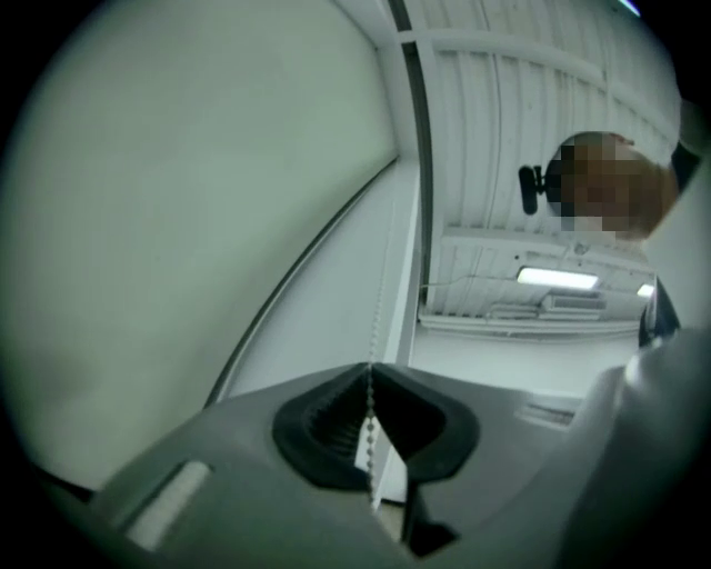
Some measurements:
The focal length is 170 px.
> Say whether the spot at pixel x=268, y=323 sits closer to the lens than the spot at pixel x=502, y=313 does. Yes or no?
Yes
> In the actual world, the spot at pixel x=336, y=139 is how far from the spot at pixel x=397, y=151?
78.4cm or so.
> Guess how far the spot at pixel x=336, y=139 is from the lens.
About 30.9cm.
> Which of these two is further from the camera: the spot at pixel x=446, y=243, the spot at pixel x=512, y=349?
The spot at pixel x=512, y=349 is further away.
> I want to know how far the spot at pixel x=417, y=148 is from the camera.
The spot at pixel x=417, y=148 sits about 85.7cm away.
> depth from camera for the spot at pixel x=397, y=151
Its depth is about 86.6cm.
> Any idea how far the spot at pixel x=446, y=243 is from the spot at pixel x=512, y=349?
It comes to 198.1cm.
